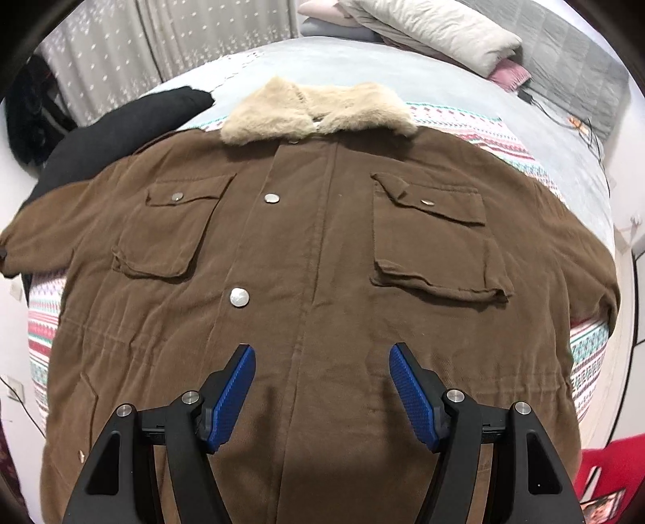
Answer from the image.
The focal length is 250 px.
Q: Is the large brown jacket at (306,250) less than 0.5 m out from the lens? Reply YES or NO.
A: YES
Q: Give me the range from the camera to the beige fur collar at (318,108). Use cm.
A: 32.2
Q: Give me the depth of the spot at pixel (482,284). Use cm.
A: 16.4
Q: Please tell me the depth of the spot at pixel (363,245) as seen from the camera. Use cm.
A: 19.4
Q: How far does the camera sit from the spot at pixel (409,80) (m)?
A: 0.479
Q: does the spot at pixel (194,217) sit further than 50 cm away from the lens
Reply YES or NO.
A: NO
